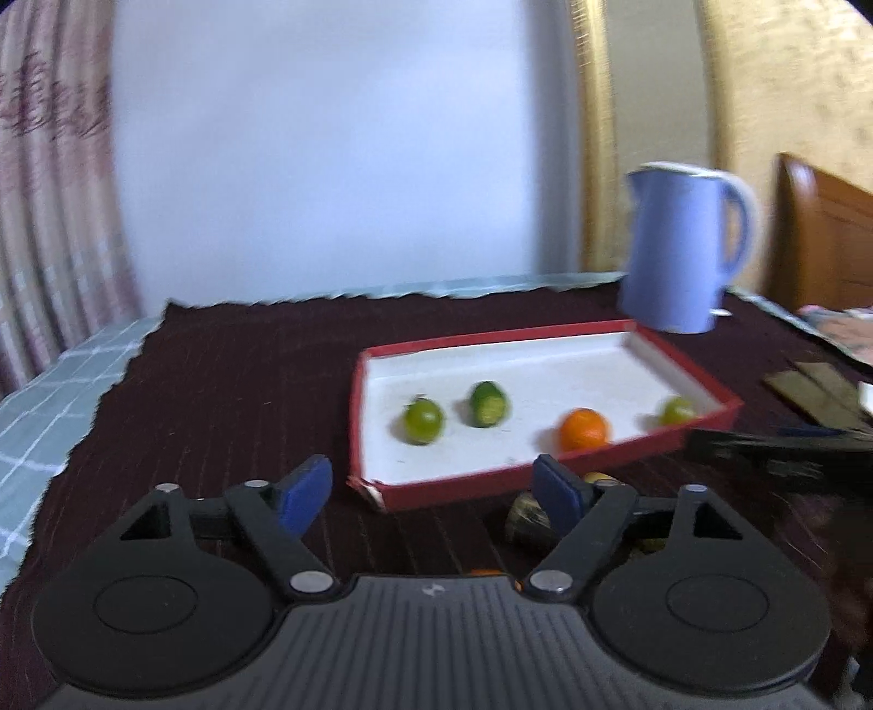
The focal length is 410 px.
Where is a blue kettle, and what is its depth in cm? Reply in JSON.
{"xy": [682, 246], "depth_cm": 46.7}
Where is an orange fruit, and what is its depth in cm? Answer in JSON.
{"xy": [584, 430], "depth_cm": 28.7}
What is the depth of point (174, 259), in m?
0.950
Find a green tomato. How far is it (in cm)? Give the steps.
Position in the image: (423, 421)
Edge pixels: (423, 397), (423, 445)
Apparent span = 445 − 397 = 48 px
Real span ≈ 3.9 cm
Distance = focal length × real span ÷ apparent span = 410 × 3.9 ÷ 48 = 33.3 cm
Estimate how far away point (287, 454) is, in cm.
32.4
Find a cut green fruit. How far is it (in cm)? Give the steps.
Position in the image: (489, 404)
Edge pixels: (485, 381), (492, 426)
Apparent span = √((492 − 485)² + (426 − 381)²) = 46 px
Real span ≈ 4.0 cm
Distance = focal length × real span ÷ apparent span = 410 × 4.0 ÷ 46 = 35.7 cm
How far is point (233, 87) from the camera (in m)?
0.751
